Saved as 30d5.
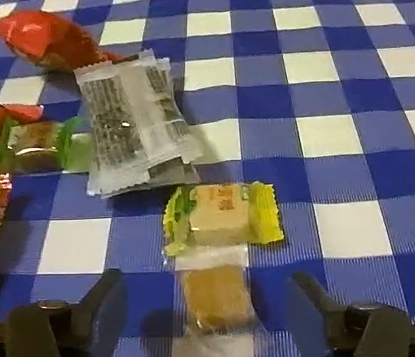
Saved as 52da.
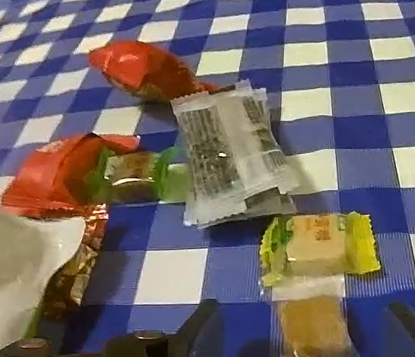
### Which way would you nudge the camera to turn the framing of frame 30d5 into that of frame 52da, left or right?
left

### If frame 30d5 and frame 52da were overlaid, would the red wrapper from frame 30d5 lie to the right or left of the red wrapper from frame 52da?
left

